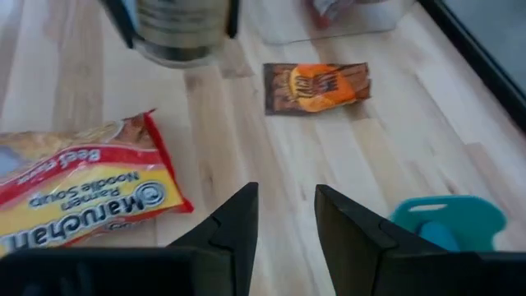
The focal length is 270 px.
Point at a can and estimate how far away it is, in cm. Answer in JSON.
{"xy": [182, 30], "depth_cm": 14.3}
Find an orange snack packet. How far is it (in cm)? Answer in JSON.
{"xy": [316, 85], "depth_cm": 32.0}
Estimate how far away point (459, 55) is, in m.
0.396
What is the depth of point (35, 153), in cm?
19.7
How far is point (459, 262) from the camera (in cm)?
3.8
